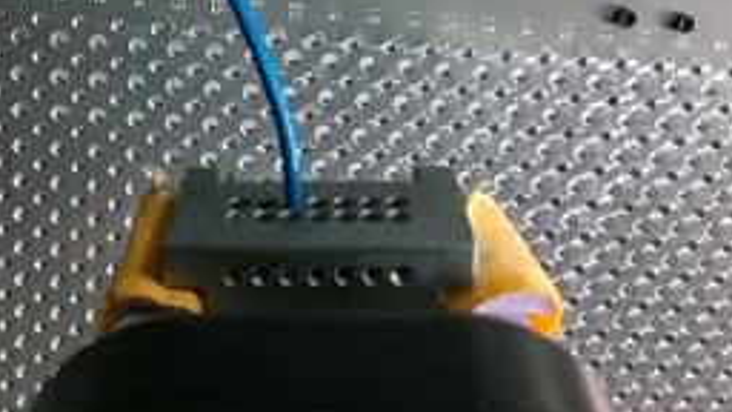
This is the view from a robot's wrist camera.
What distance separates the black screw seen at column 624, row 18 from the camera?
Approx. 44.0 centimetres
